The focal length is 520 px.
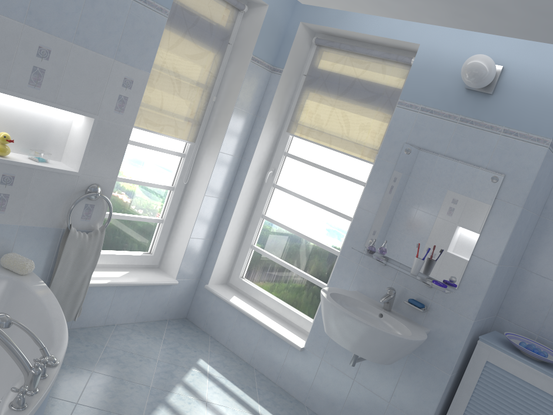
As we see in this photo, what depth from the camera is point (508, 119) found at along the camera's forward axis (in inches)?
112

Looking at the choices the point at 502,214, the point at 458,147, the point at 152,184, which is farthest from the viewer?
the point at 152,184

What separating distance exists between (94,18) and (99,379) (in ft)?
6.34

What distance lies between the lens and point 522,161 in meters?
2.77

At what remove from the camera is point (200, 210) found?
3806mm

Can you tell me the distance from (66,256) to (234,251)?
1403 mm

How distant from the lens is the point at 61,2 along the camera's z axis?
8.44 ft

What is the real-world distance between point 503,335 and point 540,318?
236 mm

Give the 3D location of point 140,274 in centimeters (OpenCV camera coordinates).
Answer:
(-97, 48, 371)

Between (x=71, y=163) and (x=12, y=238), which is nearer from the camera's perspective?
(x=12, y=238)

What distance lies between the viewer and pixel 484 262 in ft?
9.29

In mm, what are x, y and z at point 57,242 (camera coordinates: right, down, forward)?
(-1261, 204, 3024)

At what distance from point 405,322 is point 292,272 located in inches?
42.7

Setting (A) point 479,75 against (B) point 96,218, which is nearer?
(A) point 479,75

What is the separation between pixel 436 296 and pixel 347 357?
0.69m

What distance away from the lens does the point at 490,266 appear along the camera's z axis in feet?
9.23

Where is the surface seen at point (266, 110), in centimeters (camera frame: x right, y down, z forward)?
(-7, -71, 385)

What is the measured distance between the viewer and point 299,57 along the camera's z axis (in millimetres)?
3876

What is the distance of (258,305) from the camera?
3.96 metres

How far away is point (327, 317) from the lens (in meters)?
2.85

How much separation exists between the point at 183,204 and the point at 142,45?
1288mm

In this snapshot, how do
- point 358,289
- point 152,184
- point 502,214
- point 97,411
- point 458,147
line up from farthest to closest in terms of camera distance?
point 152,184, point 358,289, point 458,147, point 502,214, point 97,411

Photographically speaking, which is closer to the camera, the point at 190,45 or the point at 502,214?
the point at 502,214
